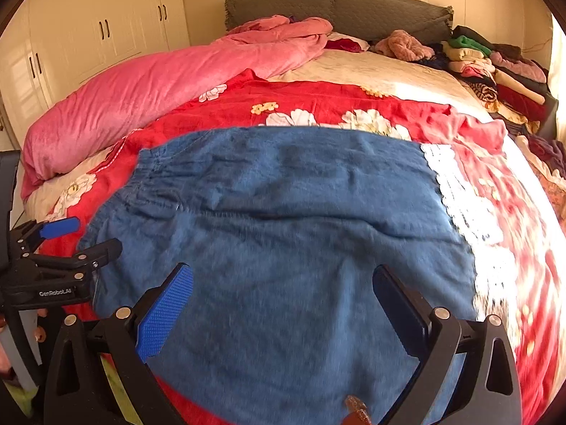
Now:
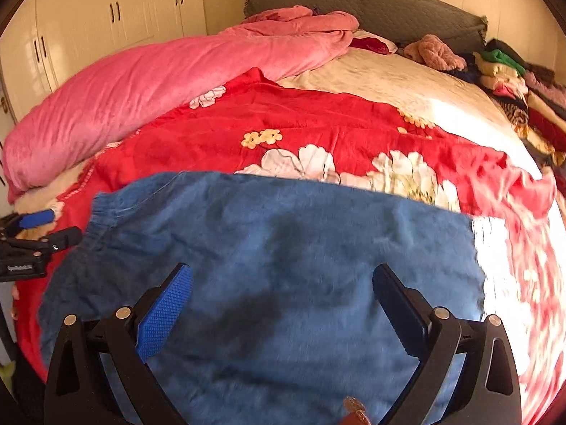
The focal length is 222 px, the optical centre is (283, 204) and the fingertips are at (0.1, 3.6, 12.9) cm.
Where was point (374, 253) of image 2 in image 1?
[346, 155]
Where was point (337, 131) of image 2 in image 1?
[315, 101]
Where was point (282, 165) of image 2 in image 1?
[280, 122]
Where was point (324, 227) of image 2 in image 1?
[312, 146]
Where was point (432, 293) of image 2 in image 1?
[393, 176]
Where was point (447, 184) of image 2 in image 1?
[399, 126]
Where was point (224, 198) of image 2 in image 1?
[245, 138]
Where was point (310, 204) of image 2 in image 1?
[301, 138]
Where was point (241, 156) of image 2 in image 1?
[251, 120]
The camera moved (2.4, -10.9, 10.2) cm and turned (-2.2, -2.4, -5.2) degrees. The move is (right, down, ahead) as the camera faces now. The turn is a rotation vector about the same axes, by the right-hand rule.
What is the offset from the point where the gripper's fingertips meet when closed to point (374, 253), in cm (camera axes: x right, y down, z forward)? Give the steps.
Match in image 1: (346, 155)
Lens distortion: too large to triangulate
Estimated depth ≈ 17.4 cm
Right of the camera ≈ 7.8 cm
Down from the camera ≈ 4.2 cm
Offset = (right, down, depth) − fingertips = (7.8, 4.2, 17.4) − (0.1, 3.6, 12.9) = (7.7, 0.6, 4.5) cm
Would the fingertips close on that exact spot? no
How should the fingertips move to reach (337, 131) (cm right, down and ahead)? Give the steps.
Match in image 1: (315, 101)
Lens distortion: too large to triangulate
Estimated depth ≈ 27.1 cm
Right of the camera ≈ 7.1 cm
Down from the camera ≈ -9.5 cm
Offset = (right, down, depth) − fingertips = (7.1, -9.5, 27.1) − (0.1, 3.6, 12.9) = (7.0, -13.1, 14.2) cm
Would the fingertips close on that exact spot? no
